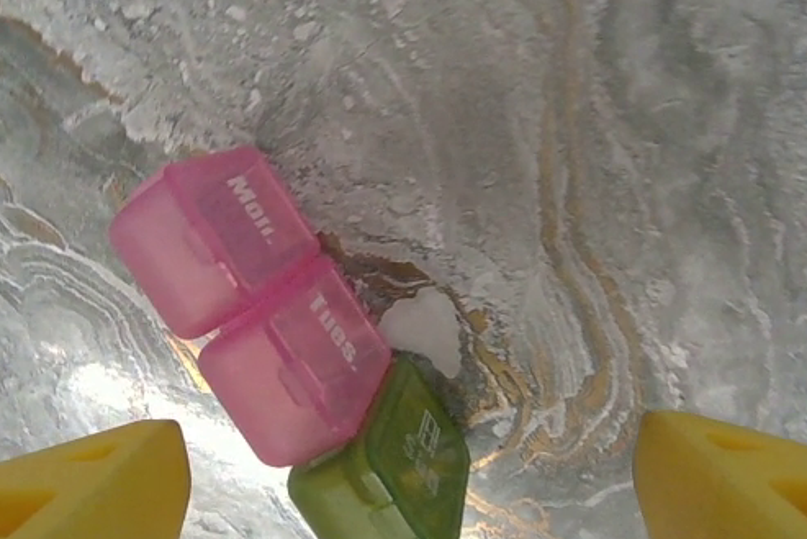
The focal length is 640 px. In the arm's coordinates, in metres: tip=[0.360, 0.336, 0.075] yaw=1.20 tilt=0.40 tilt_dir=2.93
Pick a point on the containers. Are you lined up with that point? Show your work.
Containers: pixel (288, 351)
Where the gripper would land: (425, 347)
Error right in the picture ≈ -0.022 m
Error up in the picture ≈ 0.009 m
Picture right, in the arm's axes = (cos(yaw), sin(yaw)) = (cos(1.20), sin(1.20)) = (0.362, 0.932)
Picture up, in the arm's axes = (-sin(yaw), cos(yaw)) = (-0.932, 0.362)
Move = error right × picture right + error up × picture up = -0.022 × (0.362, 0.932) + 0.009 × (-0.932, 0.362) = (-0.016, -0.017) m
New position = tip + move = (0.360, 0.336) + (-0.016, -0.017) = (0.344, 0.319) m
Length of the move = √((-0.016)² + (-0.017)²) = 0.023 m
Lined up (within 0.02 m)? 0.023 ≥ 0.02, so no
